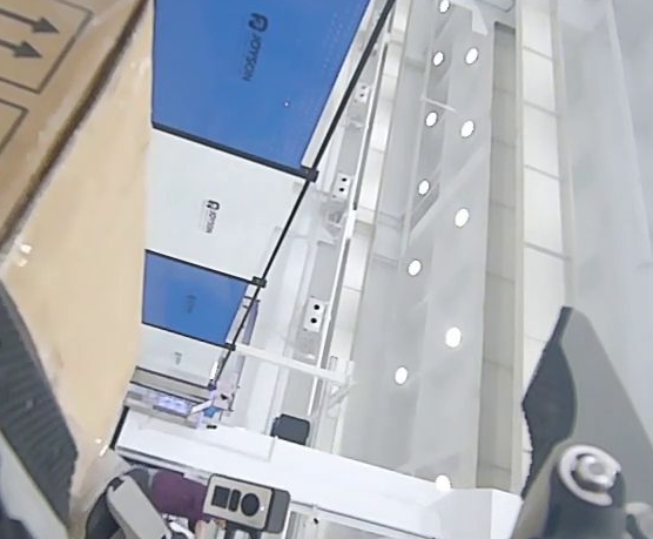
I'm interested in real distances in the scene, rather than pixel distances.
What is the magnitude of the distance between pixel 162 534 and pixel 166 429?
6.176 m

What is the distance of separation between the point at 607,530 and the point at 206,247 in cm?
394.9

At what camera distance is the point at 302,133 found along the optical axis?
117.30 inches

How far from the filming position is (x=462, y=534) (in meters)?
6.380

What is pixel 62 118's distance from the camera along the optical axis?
110 mm

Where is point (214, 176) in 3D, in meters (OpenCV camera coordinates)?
(-0.663, -0.554, 3.321)

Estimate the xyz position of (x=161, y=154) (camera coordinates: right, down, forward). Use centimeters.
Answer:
(-96.4, -67.9, 324.6)

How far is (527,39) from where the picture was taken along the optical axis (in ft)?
29.469

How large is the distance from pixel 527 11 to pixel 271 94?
7909 mm

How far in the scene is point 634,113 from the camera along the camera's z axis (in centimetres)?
778.6

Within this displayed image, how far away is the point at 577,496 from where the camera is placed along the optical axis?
74 millimetres

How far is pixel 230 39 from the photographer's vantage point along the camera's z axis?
2.580 m

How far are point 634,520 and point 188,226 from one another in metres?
3.819

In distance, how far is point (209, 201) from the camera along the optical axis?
3496 mm

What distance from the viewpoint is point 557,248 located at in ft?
26.583

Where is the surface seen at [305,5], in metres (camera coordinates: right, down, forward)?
(-0.087, -1.116, 2.384)

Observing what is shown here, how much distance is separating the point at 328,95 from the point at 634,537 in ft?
9.246
